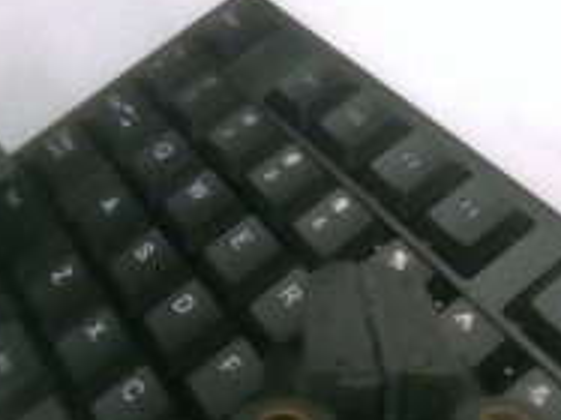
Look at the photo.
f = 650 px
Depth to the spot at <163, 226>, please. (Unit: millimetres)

161

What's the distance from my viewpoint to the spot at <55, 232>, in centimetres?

16.4

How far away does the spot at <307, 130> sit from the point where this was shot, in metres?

0.163

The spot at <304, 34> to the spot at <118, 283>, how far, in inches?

3.4

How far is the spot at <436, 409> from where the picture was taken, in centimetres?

7.1

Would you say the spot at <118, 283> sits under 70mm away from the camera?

No

